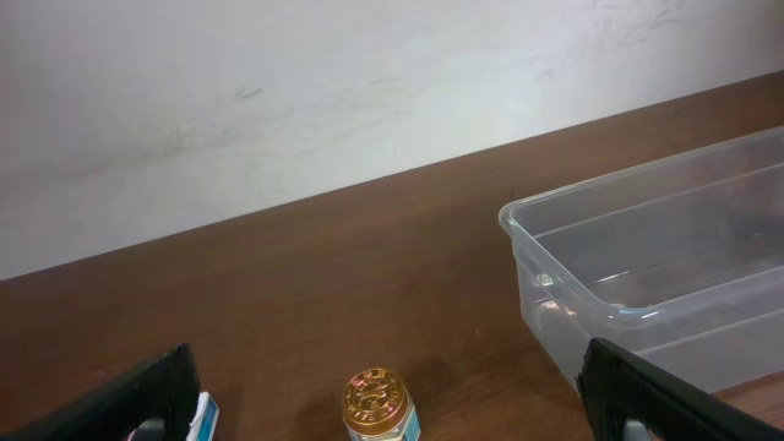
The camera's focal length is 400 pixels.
Carrying the container at (649, 244) to the small gold-capped jar at (380, 414) means a horizontal move to the left in the frame.
The vertical direction in the image that takes the gripper toward the small gold-capped jar at (380, 414) is down.
toward the small gold-capped jar at (380, 414), the camera-relative depth direction for the container at (649, 244): closer
Sliding the container at (649, 244) over to the small gold-capped jar at (380, 414) would move it in the image in this vertical direction: down.
